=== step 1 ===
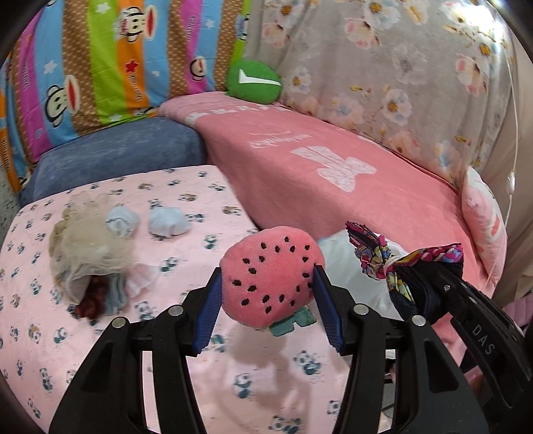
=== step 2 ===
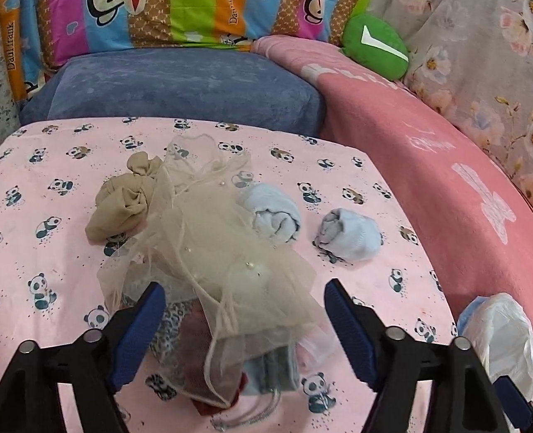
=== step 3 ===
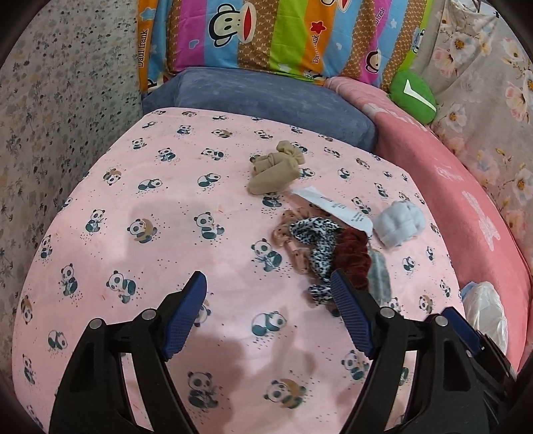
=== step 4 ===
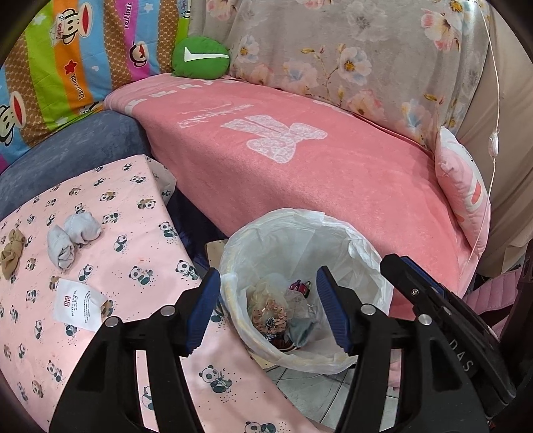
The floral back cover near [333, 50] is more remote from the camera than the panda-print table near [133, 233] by 36.4 cm.
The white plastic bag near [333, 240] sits 35.7 cm from the camera.
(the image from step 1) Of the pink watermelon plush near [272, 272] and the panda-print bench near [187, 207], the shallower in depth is the pink watermelon plush.
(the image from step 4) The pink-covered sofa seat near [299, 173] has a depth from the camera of 39.7 cm.
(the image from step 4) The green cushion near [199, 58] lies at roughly 86.9 cm from the camera.
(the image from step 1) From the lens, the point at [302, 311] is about 11.7 cm away.
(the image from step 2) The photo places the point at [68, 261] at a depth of 17.7 cm.
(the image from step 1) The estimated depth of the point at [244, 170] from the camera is 62.5 cm.
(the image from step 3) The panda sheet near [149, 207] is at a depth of 21.8 cm.
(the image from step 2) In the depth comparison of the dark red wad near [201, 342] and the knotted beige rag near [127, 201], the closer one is the dark red wad.
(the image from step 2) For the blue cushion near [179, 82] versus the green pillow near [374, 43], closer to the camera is the blue cushion.
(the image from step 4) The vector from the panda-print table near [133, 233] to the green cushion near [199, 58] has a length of 111.5 cm.
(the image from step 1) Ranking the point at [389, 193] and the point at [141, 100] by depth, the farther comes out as the point at [141, 100].
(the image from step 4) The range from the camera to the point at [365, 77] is 65.5 cm.
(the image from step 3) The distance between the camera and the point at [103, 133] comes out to 40.4 cm.
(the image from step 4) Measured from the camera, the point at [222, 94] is 71.5 cm away.
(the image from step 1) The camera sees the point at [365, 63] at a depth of 71.0 cm.
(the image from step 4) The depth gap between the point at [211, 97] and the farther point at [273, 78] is 25.3 cm.
